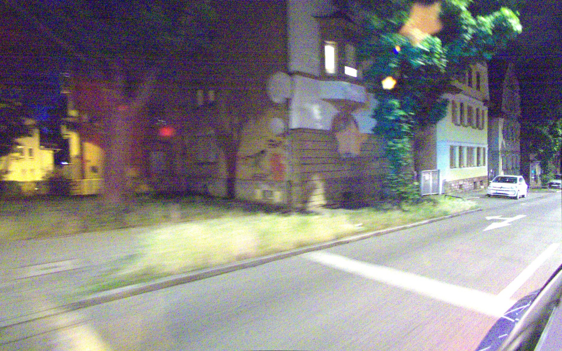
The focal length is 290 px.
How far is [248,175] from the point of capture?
43.6 feet

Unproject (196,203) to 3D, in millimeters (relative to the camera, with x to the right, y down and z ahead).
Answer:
(-2863, 1076, 10304)

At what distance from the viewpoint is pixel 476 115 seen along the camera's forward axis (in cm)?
2365

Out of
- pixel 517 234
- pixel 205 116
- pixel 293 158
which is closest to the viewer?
pixel 517 234

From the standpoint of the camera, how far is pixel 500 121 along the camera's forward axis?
92.3 feet

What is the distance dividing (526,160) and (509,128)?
12.4 meters

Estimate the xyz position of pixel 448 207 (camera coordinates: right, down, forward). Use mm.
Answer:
(6418, 1278, 10913)

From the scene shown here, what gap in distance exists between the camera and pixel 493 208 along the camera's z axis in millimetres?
12523

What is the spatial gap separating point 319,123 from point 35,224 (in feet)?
29.9

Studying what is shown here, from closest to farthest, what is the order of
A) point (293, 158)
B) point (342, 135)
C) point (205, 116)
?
point (293, 158)
point (342, 135)
point (205, 116)

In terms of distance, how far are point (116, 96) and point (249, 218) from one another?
5390mm

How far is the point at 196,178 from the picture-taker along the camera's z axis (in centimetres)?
1745

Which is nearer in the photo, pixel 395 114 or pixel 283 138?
pixel 395 114

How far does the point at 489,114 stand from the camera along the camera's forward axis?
2846cm

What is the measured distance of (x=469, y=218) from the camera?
9.64 metres

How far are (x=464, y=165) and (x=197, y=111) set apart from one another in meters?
19.2

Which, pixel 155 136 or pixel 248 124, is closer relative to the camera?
pixel 248 124

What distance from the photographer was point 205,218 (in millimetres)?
8296

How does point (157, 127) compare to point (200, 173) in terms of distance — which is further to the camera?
point (157, 127)

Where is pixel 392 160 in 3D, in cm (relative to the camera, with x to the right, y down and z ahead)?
(400, -38, 1006)

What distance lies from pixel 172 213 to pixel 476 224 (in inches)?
346

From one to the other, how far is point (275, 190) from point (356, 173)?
154 inches

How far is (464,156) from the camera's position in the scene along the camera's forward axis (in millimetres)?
21306
